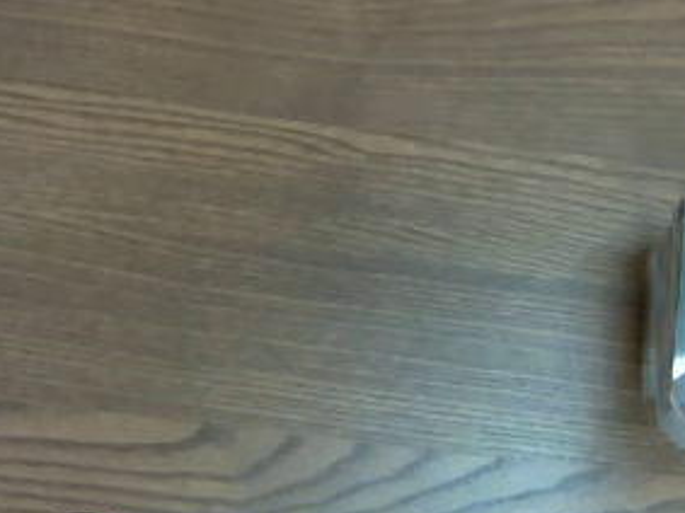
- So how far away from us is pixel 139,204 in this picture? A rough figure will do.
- 410 mm
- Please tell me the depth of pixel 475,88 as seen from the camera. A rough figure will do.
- 428 mm
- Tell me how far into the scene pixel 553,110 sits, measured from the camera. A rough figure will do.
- 421 mm
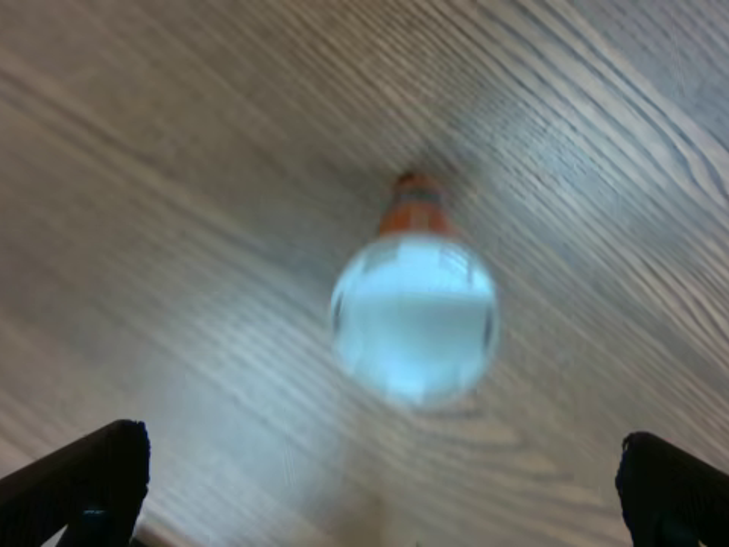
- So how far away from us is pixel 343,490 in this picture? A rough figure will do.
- 276 mm
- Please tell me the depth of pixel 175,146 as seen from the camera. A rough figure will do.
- 229 mm
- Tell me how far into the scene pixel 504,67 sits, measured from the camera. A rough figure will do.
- 203 mm
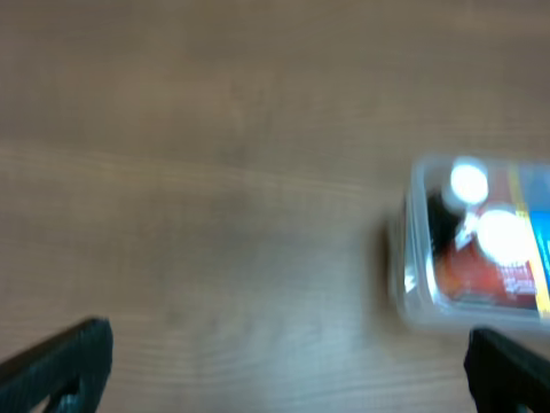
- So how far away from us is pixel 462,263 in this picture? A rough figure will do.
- 273 mm
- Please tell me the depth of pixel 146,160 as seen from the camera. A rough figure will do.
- 412 mm
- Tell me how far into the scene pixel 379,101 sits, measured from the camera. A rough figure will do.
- 466 mm
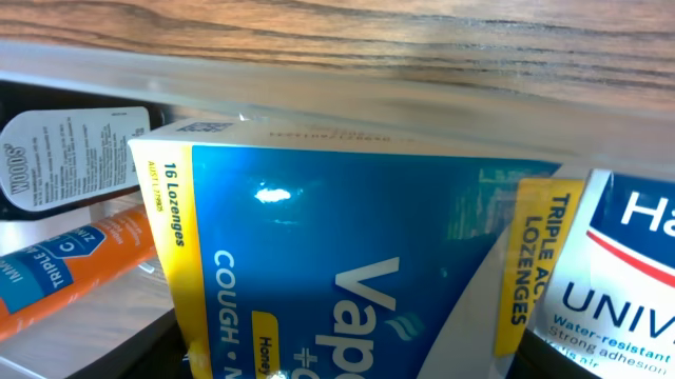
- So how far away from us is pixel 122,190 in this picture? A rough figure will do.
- 142 mm
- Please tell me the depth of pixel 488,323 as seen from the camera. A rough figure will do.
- 62 mm
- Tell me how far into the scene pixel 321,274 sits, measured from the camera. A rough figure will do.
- 61 mm
